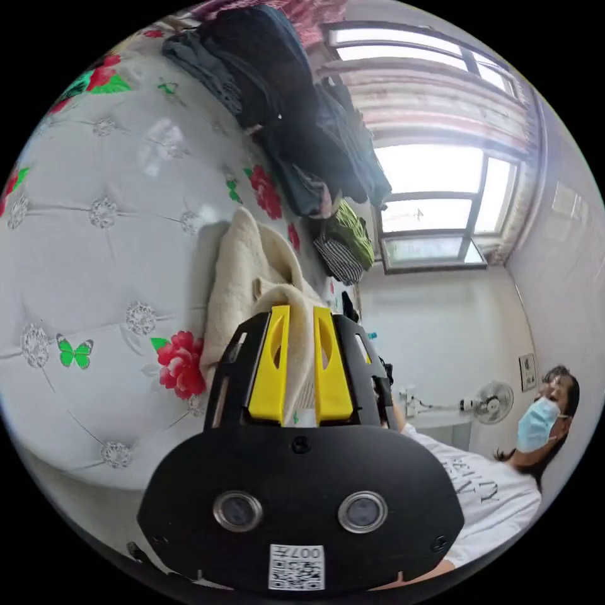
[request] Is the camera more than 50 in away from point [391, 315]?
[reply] yes
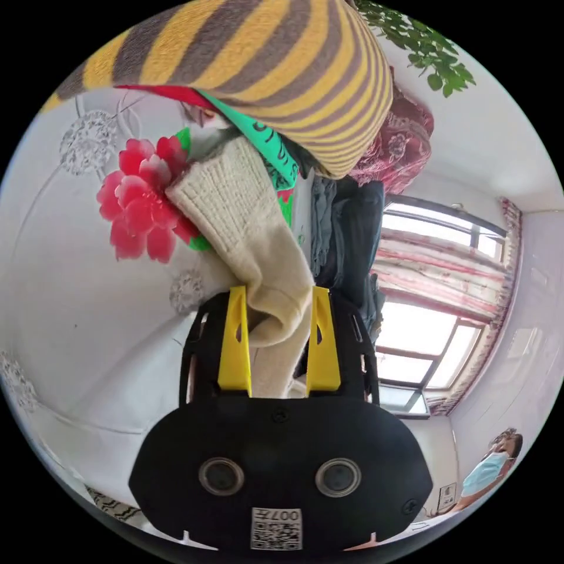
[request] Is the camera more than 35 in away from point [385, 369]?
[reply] yes
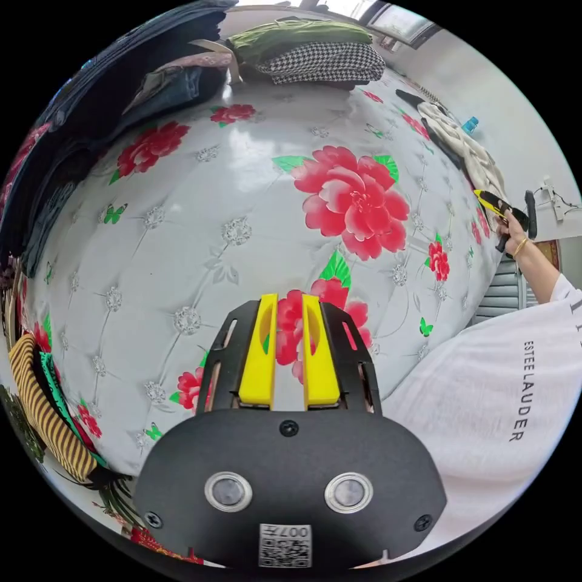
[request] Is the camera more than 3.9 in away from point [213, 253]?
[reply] yes
